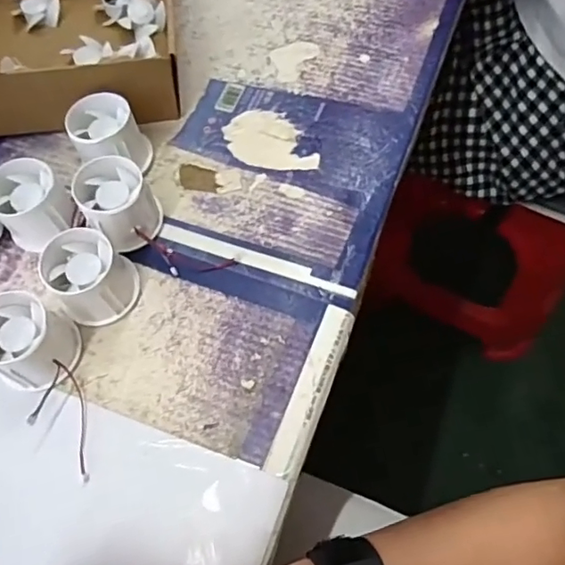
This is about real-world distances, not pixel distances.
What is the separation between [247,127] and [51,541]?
345mm

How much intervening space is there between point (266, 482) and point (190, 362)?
9.7 centimetres

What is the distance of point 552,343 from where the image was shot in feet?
3.32

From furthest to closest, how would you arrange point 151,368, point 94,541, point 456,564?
1. point 151,368
2. point 94,541
3. point 456,564

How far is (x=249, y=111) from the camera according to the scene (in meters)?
0.48

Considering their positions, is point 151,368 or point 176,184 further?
point 176,184

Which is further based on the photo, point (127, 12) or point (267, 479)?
point (127, 12)

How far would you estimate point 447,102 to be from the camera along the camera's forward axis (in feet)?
2.15

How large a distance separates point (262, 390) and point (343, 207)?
0.16 metres

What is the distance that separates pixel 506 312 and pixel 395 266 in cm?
22.3

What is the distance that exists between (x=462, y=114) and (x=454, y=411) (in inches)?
23.44

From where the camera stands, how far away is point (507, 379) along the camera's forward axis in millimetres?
1042

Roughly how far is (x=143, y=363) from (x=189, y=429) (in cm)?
5.9

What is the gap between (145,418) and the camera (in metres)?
0.37

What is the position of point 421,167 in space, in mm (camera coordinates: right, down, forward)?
(179, -149, 708)

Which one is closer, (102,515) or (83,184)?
(102,515)

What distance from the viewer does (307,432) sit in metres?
0.36

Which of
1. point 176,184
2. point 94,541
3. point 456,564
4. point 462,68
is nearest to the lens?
point 456,564

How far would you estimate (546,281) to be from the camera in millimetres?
997

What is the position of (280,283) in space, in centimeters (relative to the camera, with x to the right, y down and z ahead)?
(-0.2, 0.1, 40.3)

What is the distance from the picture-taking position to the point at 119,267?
406mm

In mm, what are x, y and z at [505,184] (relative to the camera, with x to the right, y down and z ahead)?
(273, -120, 670)

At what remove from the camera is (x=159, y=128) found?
1.586ft
